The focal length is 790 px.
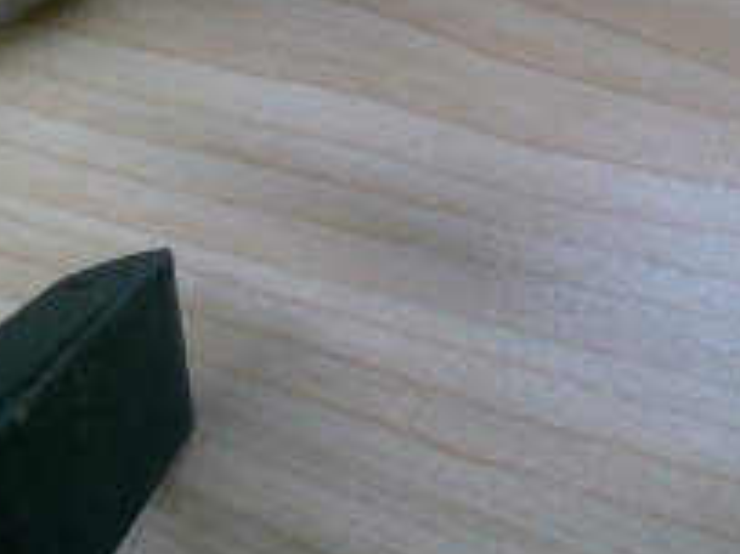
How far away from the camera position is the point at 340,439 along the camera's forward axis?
135 mm

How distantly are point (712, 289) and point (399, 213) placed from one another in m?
0.059

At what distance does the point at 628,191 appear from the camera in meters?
0.144

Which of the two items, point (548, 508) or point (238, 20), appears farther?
point (238, 20)

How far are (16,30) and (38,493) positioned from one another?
0.134m

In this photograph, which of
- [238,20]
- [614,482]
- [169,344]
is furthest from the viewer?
[238,20]

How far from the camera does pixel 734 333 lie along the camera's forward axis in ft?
0.433

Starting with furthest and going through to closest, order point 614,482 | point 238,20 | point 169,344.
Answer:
1. point 238,20
2. point 614,482
3. point 169,344

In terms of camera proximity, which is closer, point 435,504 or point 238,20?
point 435,504

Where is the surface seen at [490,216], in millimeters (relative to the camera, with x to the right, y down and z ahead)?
(23, -11, 146)

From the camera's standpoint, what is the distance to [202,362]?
0.472ft

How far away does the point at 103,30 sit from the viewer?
6.85 inches

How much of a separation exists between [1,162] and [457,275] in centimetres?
9.3

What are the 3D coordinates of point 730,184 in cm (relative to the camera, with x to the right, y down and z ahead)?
(6.9, -1.8, 14.2)

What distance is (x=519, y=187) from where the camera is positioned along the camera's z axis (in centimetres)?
14.8

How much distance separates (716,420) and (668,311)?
2.0 cm

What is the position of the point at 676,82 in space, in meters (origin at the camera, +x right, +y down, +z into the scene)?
(0.062, -0.040, 0.152)

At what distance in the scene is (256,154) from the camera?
158mm

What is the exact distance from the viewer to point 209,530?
0.131 m

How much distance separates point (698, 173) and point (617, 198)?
0.017 m

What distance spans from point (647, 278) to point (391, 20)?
0.077m

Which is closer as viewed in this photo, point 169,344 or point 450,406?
point 169,344

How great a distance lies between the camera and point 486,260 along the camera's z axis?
143mm
